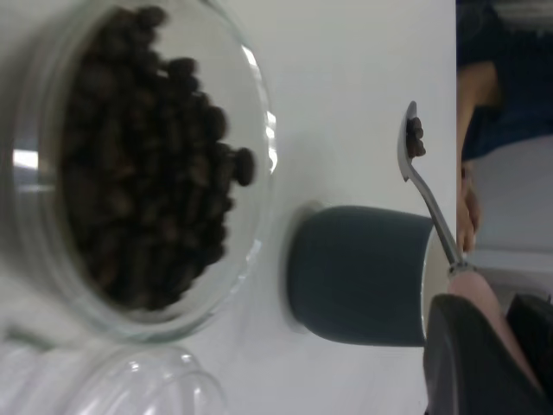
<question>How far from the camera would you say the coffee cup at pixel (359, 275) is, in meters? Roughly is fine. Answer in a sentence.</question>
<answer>In camera coordinates, the coffee cup at pixel (359, 275) has a depth of 0.32 meters.</answer>
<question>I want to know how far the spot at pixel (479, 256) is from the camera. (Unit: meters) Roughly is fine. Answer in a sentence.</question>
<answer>In camera coordinates, the spot at pixel (479, 256) has a depth of 1.62 meters.</answer>
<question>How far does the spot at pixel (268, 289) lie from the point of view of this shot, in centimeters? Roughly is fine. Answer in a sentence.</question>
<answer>In this image, the depth of the spot at pixel (268, 289) is roughly 33 centimeters.</answer>
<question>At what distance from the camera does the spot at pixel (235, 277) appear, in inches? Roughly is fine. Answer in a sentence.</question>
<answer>The camera sees the spot at pixel (235, 277) at a depth of 12 inches.</answer>
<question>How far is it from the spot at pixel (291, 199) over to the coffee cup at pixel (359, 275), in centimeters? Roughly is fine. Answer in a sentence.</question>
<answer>The 3D distance between the spot at pixel (291, 199) and the coffee cup at pixel (359, 275) comes to 7 centimeters.</answer>
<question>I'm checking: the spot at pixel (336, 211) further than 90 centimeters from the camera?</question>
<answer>No</answer>
